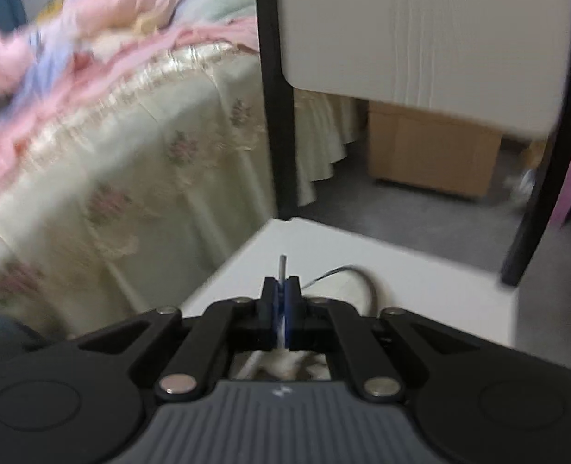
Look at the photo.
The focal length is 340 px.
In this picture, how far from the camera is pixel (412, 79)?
29.3 cm
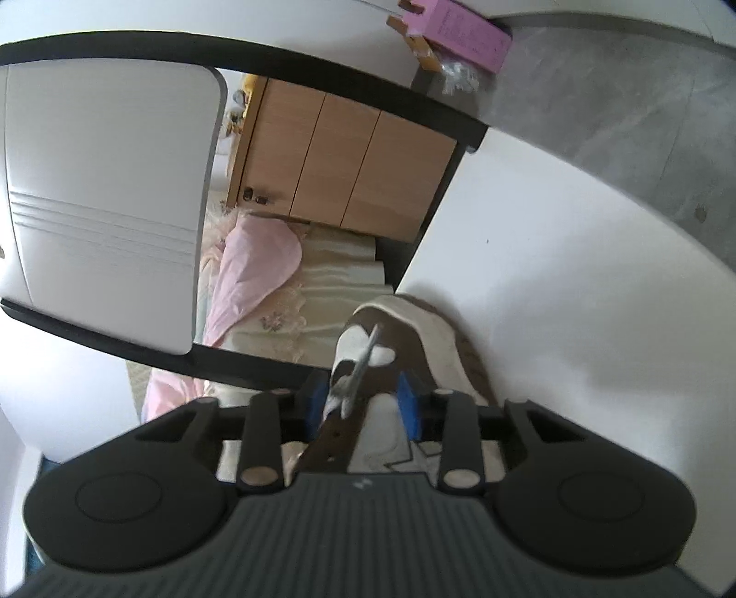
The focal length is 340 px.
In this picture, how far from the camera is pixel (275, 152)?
77.6 cm
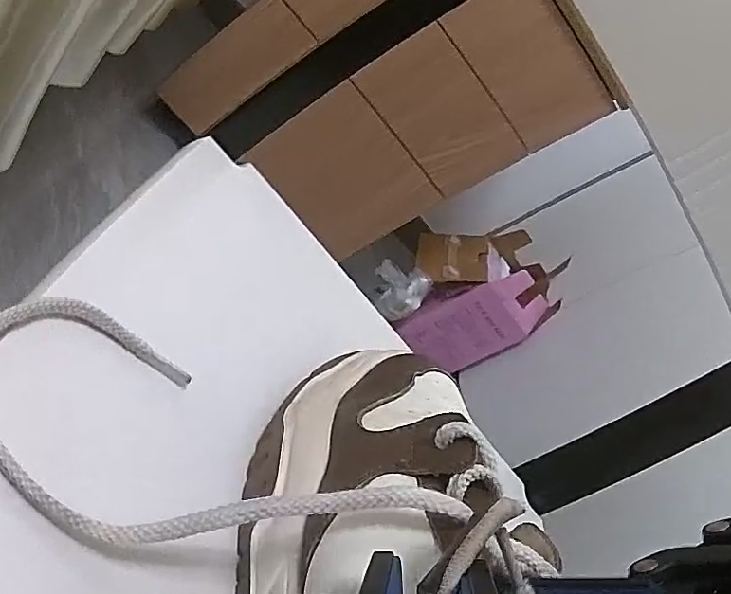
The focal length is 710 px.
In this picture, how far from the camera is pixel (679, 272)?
111.4 cm
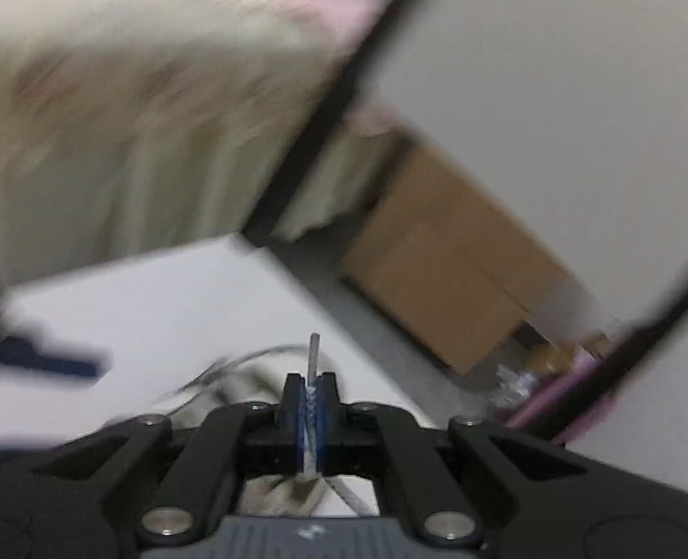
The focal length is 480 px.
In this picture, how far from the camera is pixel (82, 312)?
29.9 cm
